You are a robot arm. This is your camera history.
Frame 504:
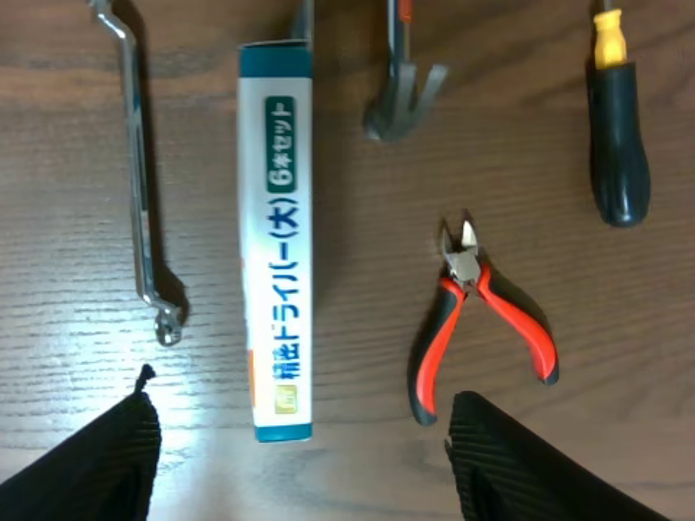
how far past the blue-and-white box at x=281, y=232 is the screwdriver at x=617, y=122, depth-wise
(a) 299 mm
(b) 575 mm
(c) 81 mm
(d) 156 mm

c

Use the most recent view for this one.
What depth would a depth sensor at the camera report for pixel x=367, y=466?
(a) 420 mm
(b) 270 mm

b

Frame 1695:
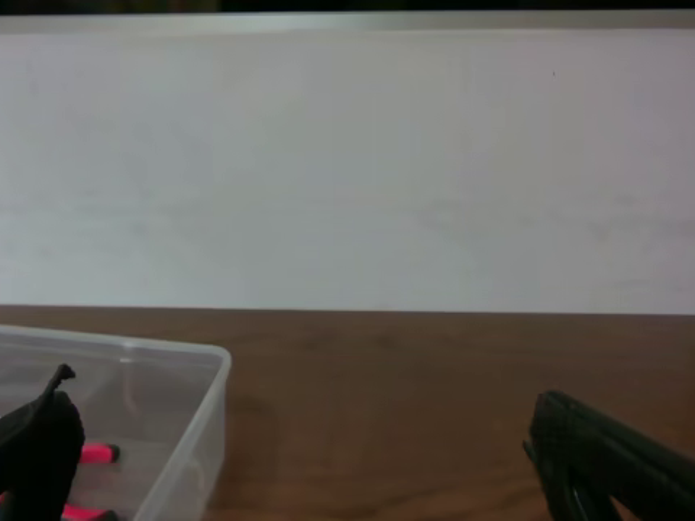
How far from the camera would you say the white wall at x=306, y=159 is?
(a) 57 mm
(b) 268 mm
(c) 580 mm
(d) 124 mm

c

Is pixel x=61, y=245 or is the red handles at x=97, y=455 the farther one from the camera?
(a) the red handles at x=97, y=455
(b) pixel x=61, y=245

b

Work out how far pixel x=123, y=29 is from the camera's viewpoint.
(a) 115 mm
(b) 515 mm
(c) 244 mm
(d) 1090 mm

b

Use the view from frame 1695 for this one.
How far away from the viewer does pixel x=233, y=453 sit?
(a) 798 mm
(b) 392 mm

b

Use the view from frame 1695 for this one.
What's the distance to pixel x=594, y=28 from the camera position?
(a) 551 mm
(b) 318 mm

a

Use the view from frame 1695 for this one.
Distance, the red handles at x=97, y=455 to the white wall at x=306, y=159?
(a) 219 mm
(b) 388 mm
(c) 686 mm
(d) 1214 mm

b

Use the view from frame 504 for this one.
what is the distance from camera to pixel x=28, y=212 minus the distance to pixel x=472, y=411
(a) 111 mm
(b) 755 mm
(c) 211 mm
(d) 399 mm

a

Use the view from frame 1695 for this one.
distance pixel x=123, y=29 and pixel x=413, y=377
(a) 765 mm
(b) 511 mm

b

